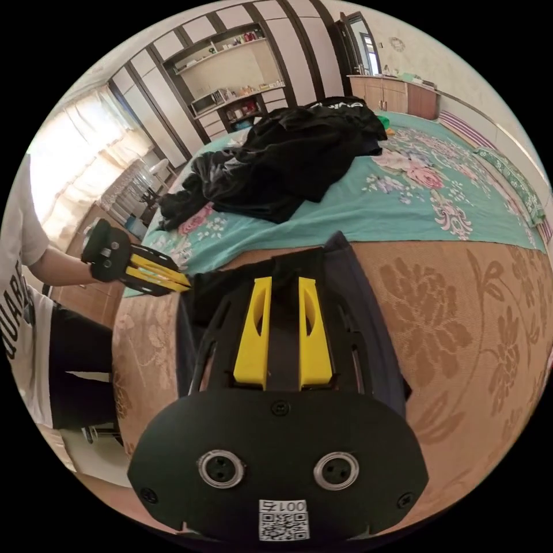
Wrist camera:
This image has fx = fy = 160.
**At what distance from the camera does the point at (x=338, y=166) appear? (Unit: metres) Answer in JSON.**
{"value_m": 0.318}

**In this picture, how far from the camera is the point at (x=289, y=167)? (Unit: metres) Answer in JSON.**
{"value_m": 0.272}

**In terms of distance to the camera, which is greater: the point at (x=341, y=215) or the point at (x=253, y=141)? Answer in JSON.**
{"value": "point at (x=253, y=141)"}

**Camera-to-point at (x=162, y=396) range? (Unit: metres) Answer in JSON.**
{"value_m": 0.227}

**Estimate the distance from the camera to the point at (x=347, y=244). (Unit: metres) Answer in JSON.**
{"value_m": 0.255}

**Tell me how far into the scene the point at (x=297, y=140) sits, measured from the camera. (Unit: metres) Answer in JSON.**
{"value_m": 0.267}

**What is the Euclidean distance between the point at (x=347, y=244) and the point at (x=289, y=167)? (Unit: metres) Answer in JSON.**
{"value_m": 0.189}

